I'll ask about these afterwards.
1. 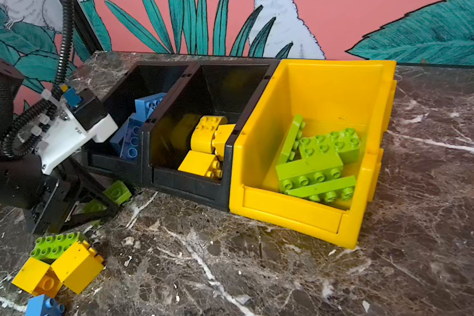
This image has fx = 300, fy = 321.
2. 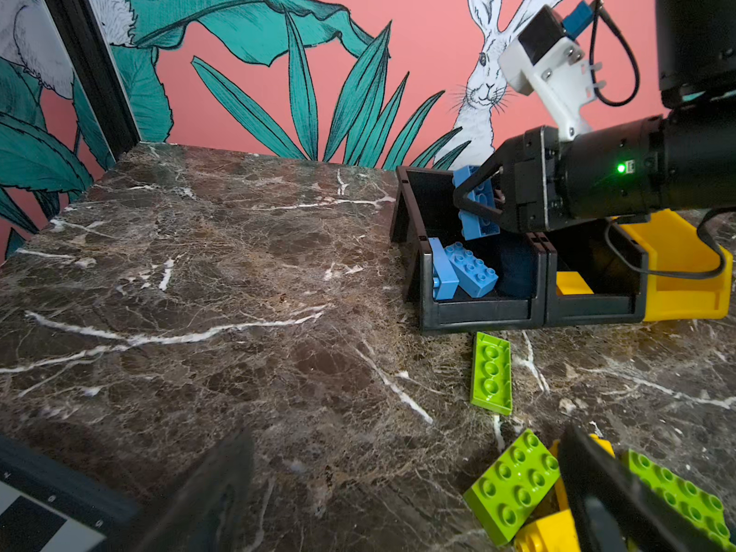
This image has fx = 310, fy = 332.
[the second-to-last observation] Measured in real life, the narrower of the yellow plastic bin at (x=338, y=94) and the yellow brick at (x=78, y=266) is the yellow brick.
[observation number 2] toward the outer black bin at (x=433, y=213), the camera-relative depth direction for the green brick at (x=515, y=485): farther
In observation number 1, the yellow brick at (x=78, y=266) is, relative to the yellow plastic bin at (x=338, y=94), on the left.
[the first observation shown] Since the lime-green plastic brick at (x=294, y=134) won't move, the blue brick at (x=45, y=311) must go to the right in the image to meet it.
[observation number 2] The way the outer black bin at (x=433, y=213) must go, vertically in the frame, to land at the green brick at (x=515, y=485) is down.
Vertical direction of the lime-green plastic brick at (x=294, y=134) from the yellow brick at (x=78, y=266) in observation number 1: up
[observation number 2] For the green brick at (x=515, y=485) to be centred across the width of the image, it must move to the left.
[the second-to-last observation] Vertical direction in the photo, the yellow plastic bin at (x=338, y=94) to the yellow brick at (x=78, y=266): down.
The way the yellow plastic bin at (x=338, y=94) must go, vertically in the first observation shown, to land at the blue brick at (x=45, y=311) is down.
